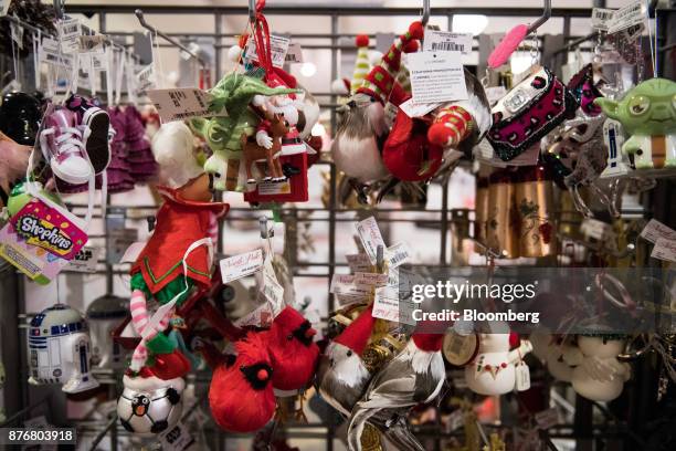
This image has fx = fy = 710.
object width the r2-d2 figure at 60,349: 6 cm
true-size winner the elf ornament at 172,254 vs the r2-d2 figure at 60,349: The elf ornament
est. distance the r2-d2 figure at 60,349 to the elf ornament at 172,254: 16 cm
